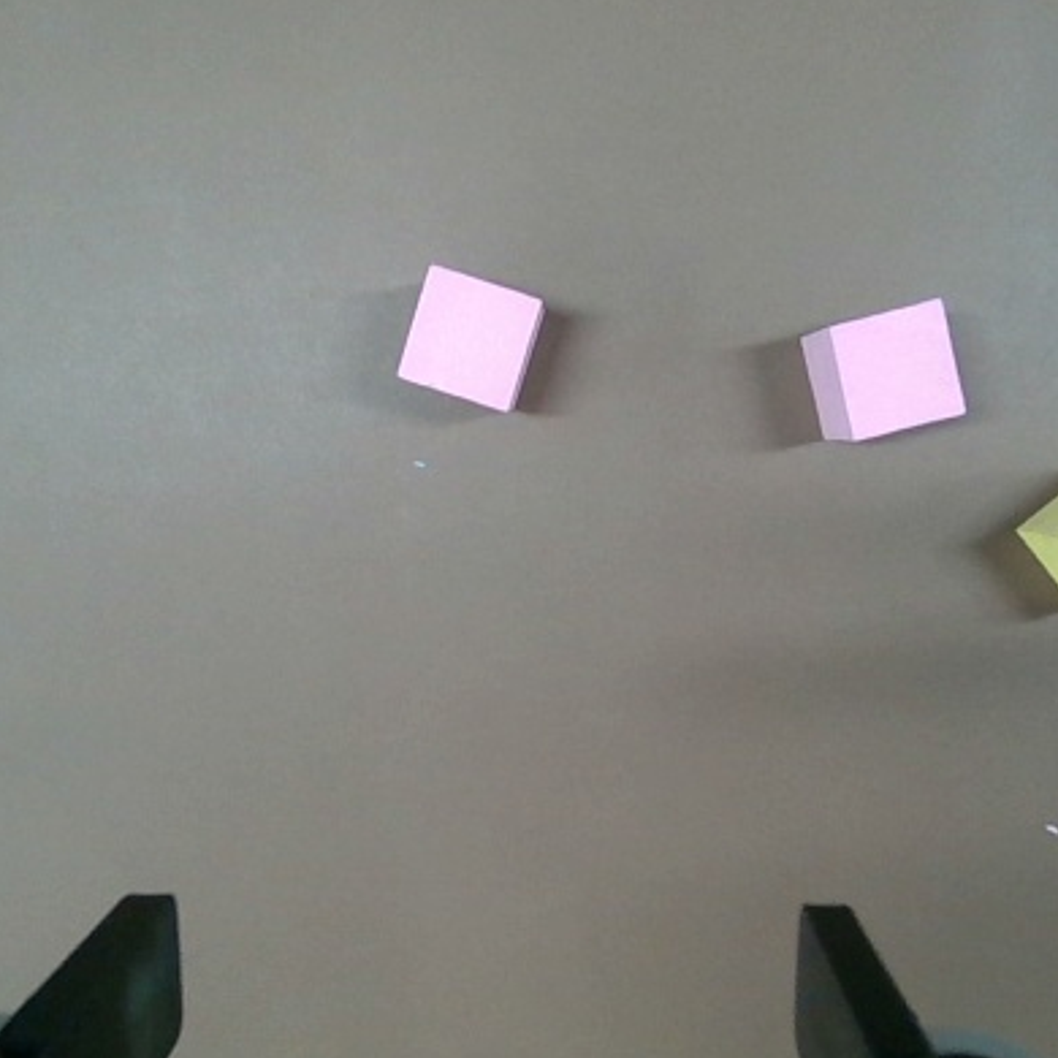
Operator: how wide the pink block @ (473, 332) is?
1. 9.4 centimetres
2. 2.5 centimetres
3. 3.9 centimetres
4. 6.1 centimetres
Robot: 4
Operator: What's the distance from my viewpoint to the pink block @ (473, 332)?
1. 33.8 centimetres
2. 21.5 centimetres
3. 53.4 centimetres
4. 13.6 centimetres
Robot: 3
